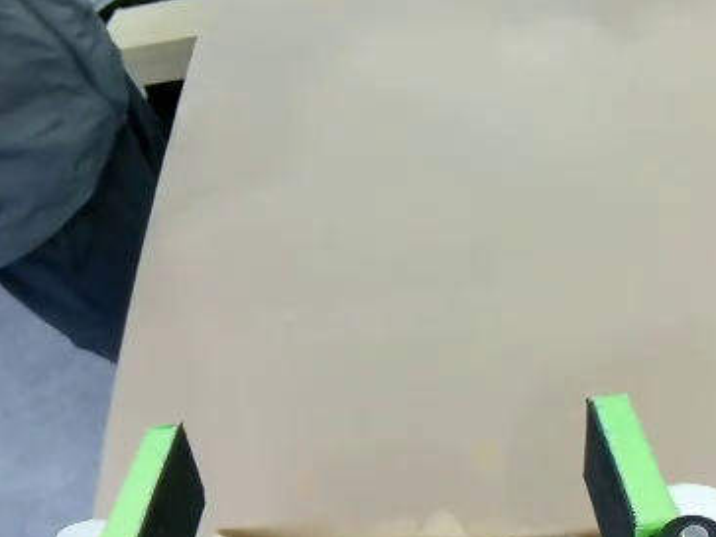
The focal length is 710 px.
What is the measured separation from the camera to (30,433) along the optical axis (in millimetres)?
1557

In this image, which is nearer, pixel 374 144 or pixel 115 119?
pixel 374 144

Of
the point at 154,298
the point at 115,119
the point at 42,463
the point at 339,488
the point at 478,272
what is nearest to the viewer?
the point at 339,488

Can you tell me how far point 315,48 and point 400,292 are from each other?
0.26 metres

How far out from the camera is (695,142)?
511mm

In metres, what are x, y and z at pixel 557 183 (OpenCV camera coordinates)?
(0.149, -0.063, 0.518)

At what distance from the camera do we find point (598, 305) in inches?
18.46

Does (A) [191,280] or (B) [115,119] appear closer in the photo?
(A) [191,280]

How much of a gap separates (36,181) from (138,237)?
180 mm

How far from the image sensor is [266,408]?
48.1 cm

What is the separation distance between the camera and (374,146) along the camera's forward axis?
22.17 inches

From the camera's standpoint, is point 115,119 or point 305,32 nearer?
point 305,32

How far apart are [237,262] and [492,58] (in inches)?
10.79

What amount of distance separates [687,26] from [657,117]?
0.11 metres

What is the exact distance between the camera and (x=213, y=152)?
1.937ft

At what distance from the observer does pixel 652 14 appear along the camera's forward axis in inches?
22.70

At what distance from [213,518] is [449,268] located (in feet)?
0.78

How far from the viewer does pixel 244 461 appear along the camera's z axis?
0.47 m

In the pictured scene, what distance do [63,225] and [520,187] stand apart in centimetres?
47.9

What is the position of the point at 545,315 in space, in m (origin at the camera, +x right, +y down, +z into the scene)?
(0.127, 0.033, 0.473)

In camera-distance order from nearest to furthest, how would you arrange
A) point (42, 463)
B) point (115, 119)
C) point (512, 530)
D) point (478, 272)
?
point (512, 530), point (478, 272), point (115, 119), point (42, 463)

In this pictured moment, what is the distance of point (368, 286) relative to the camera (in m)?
0.51

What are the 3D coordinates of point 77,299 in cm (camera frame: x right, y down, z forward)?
(-33.9, 4.1, 81.9)
